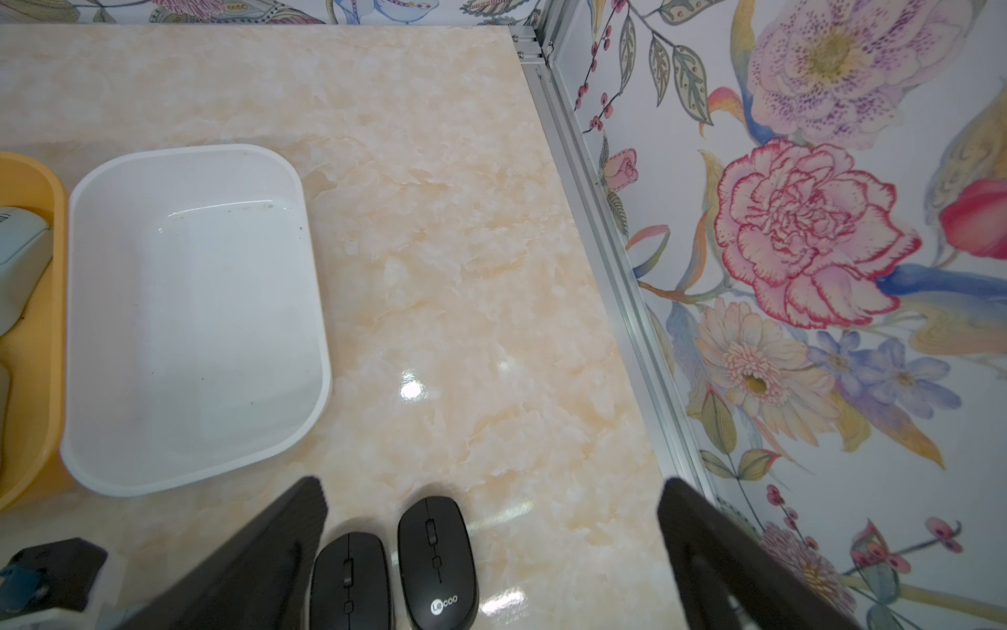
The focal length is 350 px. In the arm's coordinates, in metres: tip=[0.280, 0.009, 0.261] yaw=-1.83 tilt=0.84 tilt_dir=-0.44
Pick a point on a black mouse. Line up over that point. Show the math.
Black mouse: pixel (435, 549)
Spot straight below the gripper: (438, 460)
Error right in the picture ≈ 0.001 m
Error up in the picture ≈ -0.061 m
Picture right, in the arm's axes = (cos(yaw), sin(yaw)) = (cos(-1.83), sin(-1.83)) = (-0.256, -0.967)
Picture up, in the arm's axes = (-sin(yaw), cos(yaw)) = (0.967, -0.256)
Move = error right · picture right + error up · picture up = 0.001 · (-0.256, -0.967) + (-0.061) · (0.967, -0.256) = (-0.059, 0.015) m
Goal = tip + move = (0.280, 0.009) + (-0.059, 0.015) = (0.221, 0.024) m
Distance to move = √((-0.059)² + 0.015²) = 0.061 m
Lined up before moving (within 0.02 m)? 0.061 ≥ 0.02, so no
